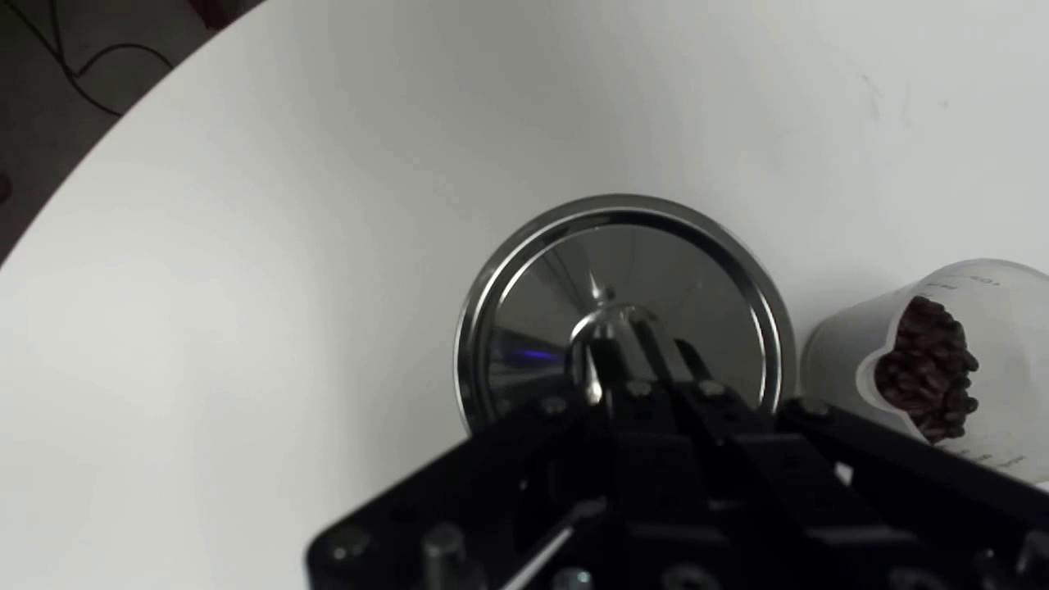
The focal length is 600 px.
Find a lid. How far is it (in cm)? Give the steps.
Position in the image: (617, 248)
Endpoints: (460, 318), (779, 297)
Apparent size = sqrt((779 - 460)^2 + (318 - 297)^2) = 320 px
Physical size ≈ 10.5 cm
Depth = focal length * physical size / apparent size = 600 * 10.5 / 320 = 19.7 cm
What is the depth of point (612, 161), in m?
0.335
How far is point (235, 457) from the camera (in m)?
0.311
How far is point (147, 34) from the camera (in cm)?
116.5
